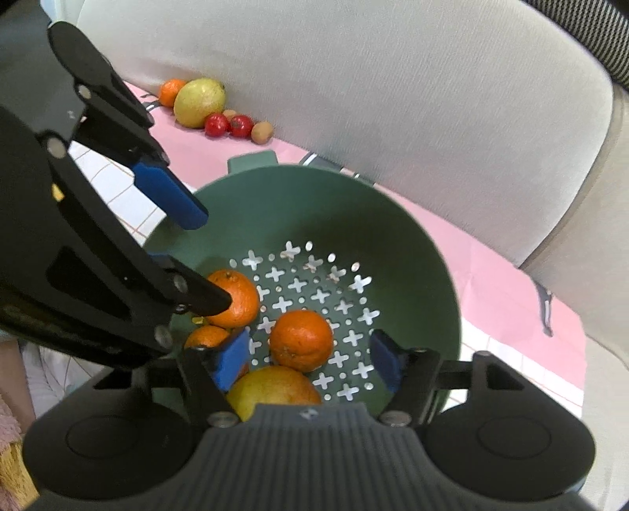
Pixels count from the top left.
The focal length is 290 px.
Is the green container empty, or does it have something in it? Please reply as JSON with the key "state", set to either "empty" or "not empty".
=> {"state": "not empty"}
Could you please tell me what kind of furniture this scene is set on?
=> A light grey sofa
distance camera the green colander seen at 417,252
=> Roughly 16.8 centimetres.
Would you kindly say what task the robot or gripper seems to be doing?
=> It seems to be moving fruit into or out of a bowl-shaped container.
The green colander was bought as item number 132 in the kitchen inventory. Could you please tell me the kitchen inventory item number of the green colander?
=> Item number 132
